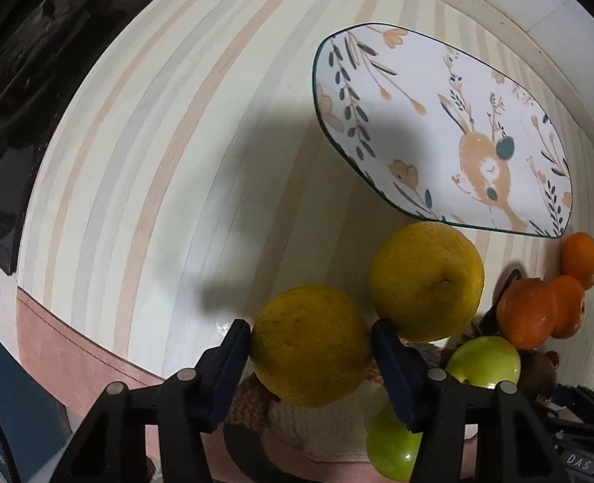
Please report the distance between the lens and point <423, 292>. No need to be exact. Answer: Point <423, 292> sits about 0.10 m away.
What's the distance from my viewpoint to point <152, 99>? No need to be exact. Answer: 0.14 m.
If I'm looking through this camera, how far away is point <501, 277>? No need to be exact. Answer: That's 0.16 m.
